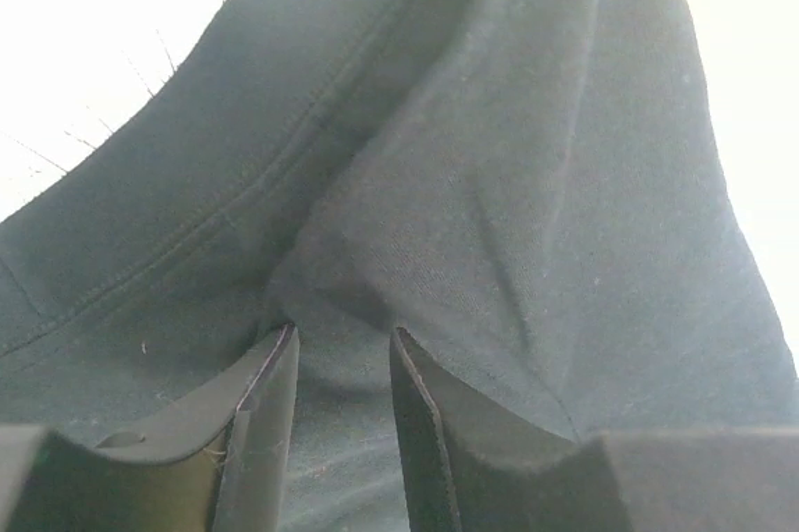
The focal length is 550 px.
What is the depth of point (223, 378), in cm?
10.4
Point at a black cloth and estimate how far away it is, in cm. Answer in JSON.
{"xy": [441, 134], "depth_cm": 13.2}
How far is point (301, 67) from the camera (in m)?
0.116
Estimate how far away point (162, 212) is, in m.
0.123
